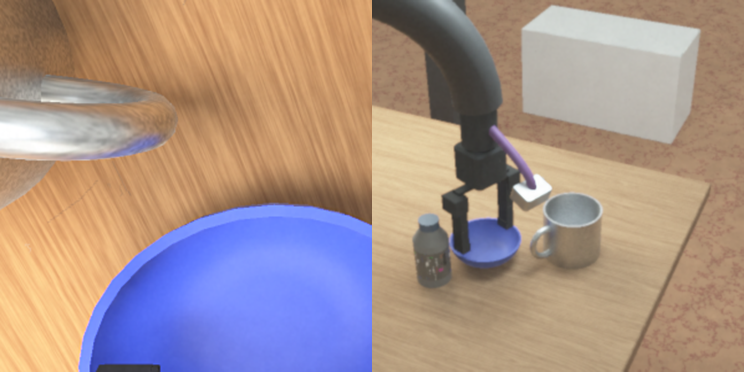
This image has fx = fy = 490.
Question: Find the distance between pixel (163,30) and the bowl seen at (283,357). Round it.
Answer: 4 inches

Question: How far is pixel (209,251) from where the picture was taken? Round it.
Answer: 6 inches

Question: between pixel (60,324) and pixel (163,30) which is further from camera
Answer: pixel (60,324)

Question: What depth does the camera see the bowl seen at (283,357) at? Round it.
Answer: 7 inches

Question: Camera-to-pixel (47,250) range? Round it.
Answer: 7 inches

